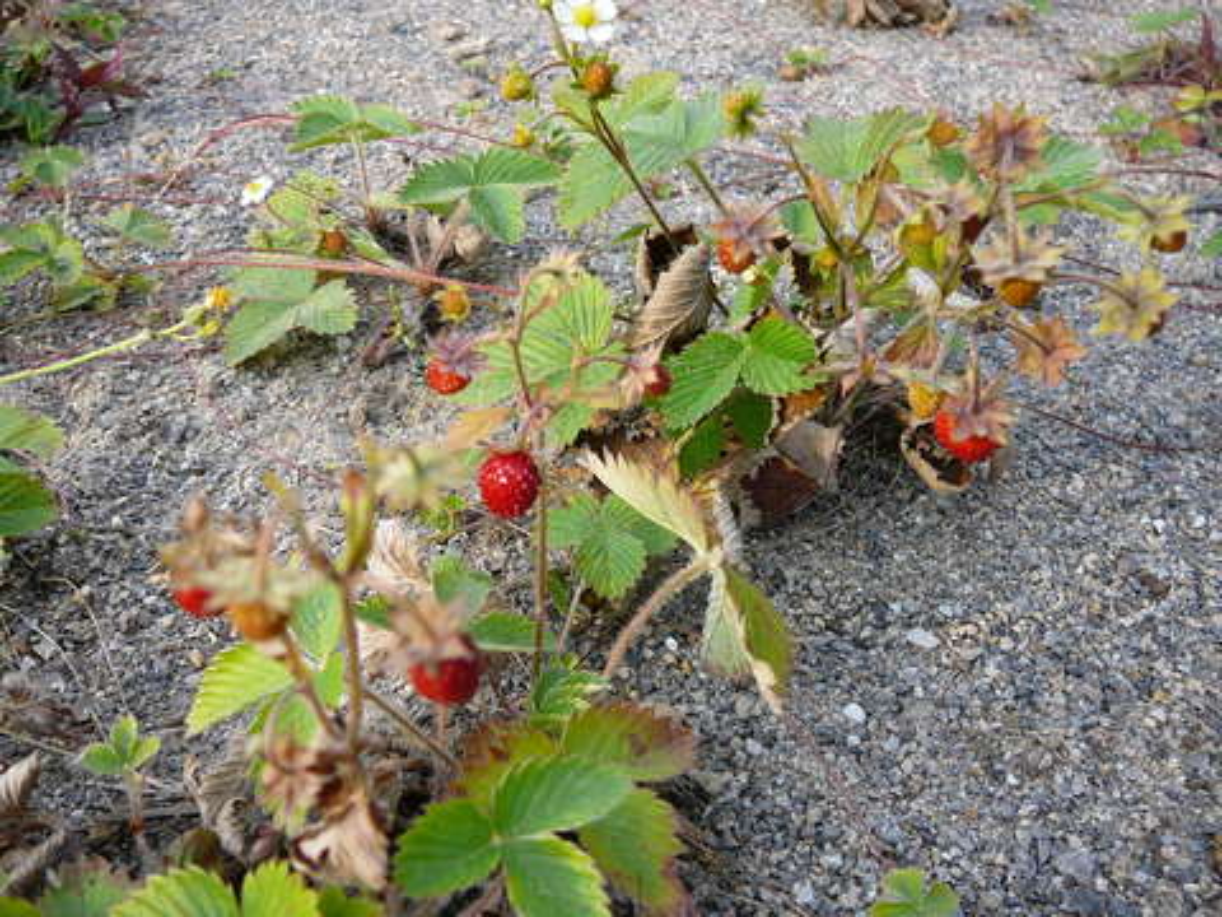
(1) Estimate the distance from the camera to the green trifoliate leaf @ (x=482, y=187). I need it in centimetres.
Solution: Roughly 51.3 cm.
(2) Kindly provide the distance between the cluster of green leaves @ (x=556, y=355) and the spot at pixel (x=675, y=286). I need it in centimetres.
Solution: Roughly 3.5 cm.
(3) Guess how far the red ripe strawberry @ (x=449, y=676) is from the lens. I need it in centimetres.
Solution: Roughly 32.7 cm.
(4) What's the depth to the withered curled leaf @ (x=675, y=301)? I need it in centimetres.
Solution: Roughly 44.9 cm.
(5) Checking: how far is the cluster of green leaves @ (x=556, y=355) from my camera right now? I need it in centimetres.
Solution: Roughly 43.8 cm.
